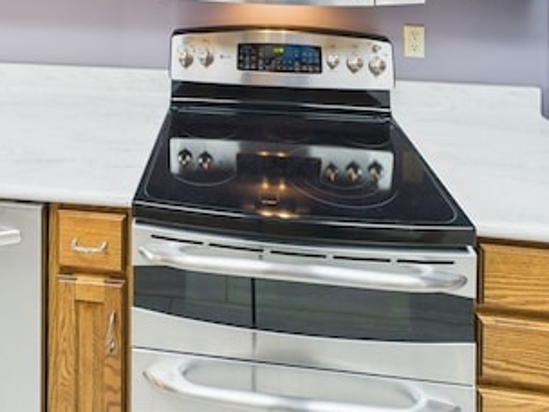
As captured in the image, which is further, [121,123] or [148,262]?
[121,123]

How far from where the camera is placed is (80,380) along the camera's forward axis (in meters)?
1.81

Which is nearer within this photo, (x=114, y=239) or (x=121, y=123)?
(x=114, y=239)

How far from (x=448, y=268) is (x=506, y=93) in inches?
40.0

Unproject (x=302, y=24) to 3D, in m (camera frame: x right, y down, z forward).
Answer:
(0.09, -0.56, 2.47)

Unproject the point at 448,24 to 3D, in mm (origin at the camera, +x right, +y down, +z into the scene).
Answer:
(525, -553, 2461)

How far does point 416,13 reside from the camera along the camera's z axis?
2463mm

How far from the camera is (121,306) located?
1.78 m

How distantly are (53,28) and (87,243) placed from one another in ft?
3.52

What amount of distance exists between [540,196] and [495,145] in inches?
16.1

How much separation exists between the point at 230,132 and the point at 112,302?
665 millimetres

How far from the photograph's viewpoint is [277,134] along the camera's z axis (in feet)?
7.36

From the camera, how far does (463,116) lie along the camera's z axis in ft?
8.08

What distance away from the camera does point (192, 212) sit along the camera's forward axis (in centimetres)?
163

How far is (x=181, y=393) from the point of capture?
5.55ft

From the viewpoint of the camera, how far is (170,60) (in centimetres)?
245

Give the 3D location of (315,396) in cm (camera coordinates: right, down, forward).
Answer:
(8, 39, 168)

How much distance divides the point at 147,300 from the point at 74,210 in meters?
0.26

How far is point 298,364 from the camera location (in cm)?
166

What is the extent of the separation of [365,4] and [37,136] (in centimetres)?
94
